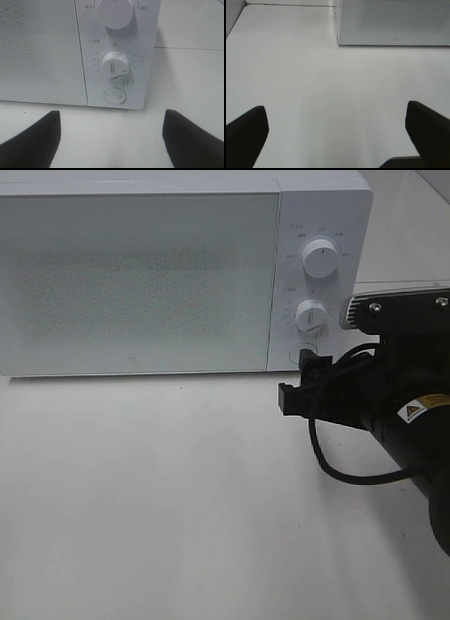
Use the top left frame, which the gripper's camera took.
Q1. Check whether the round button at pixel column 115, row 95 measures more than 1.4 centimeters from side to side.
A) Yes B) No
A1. A) Yes

